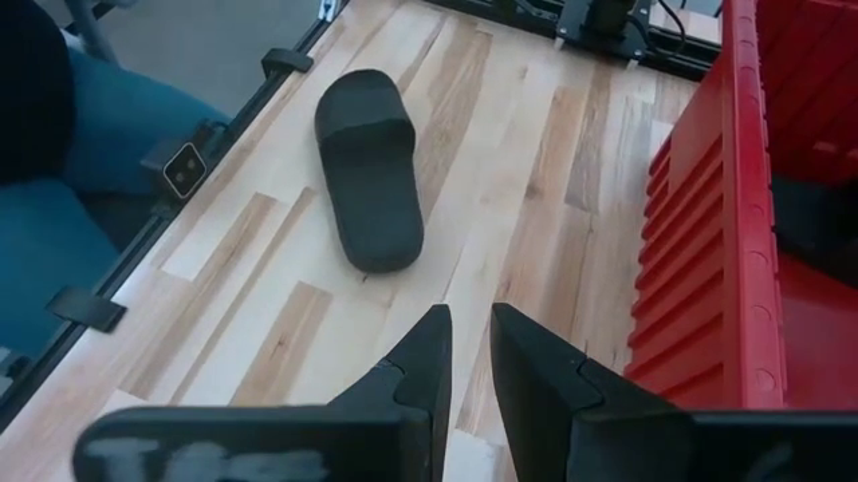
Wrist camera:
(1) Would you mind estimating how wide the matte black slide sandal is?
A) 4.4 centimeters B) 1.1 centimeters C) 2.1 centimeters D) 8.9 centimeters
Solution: D
